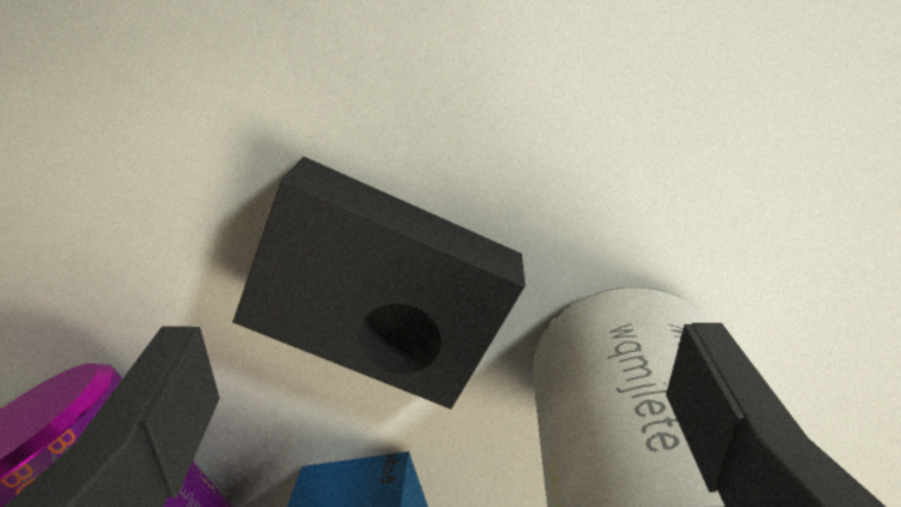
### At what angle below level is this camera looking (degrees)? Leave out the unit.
64

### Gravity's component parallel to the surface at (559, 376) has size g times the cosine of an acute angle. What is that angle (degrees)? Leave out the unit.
0

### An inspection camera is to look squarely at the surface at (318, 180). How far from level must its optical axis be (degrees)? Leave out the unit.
0

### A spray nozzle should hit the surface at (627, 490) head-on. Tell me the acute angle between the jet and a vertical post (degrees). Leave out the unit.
90

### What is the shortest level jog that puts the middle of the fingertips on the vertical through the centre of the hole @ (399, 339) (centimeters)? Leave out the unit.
5

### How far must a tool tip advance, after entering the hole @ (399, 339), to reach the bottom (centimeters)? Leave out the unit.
2

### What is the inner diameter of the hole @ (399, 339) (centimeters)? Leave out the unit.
3

